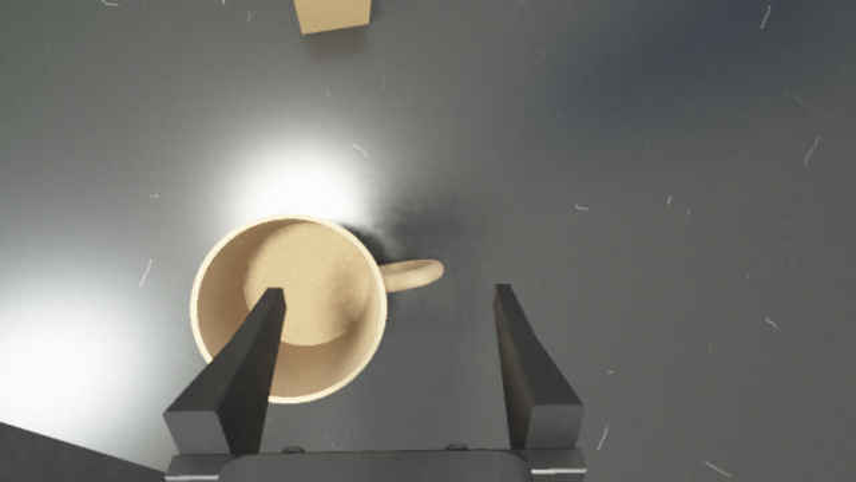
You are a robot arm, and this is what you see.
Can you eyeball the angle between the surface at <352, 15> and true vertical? 0 degrees
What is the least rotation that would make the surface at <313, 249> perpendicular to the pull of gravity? 0 degrees
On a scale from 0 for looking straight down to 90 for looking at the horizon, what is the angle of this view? 9 degrees
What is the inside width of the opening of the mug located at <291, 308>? 9.3 cm
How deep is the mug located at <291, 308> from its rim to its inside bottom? 10.9 cm
